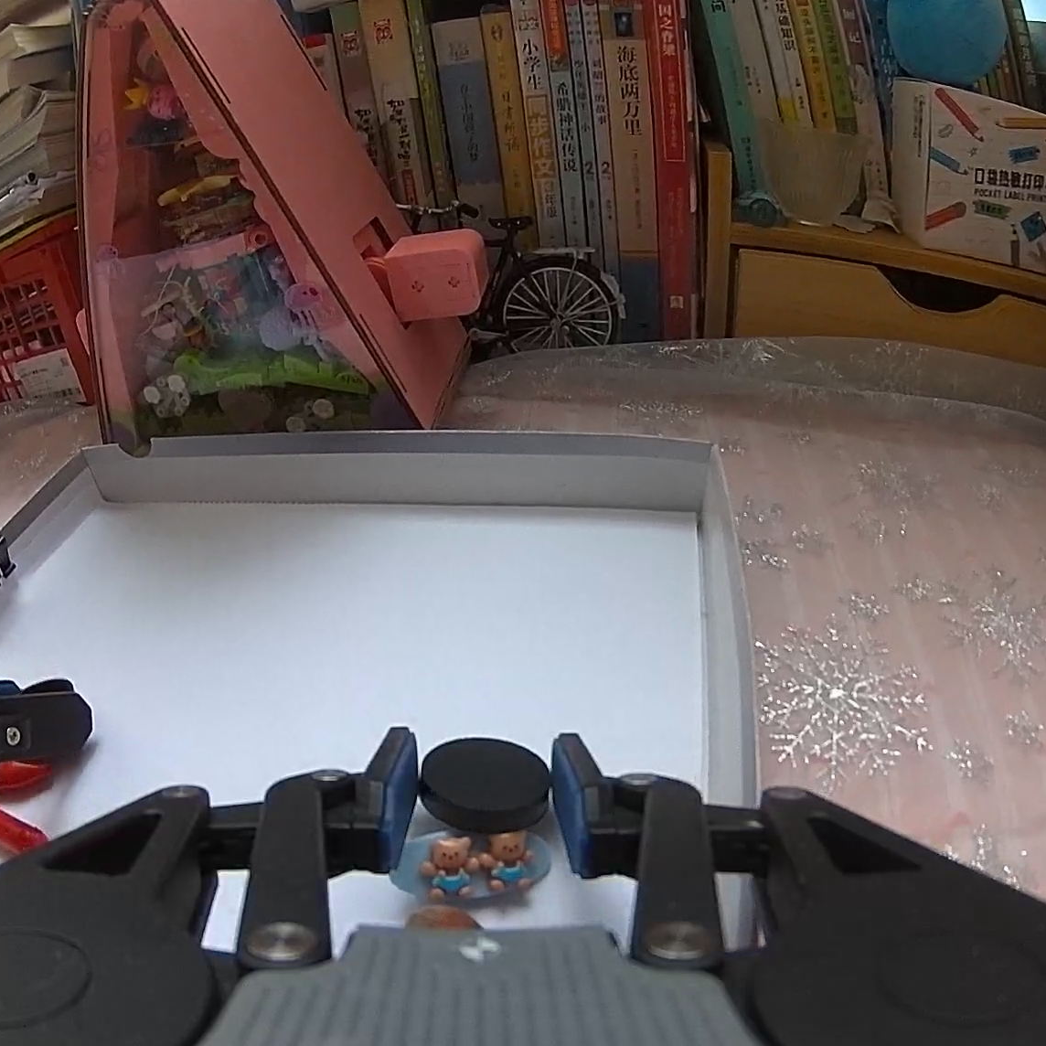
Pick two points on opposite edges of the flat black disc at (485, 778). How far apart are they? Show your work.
True size: about 2.3 cm
Edges: (485, 739), (485, 833)
Apparent size = 833 - 739 = 94 px
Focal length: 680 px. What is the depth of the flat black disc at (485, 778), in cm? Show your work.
Distance from the camera = focal length * true size / apparent size = 680 * 2.3 / 94 = 16.6 cm
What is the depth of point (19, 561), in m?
0.264
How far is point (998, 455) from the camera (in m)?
0.270
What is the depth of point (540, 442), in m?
0.252
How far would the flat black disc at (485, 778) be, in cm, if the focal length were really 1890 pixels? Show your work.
Distance from the camera = focal length * true size / apparent size = 1890 * 2.3 / 94 = 46.2 cm
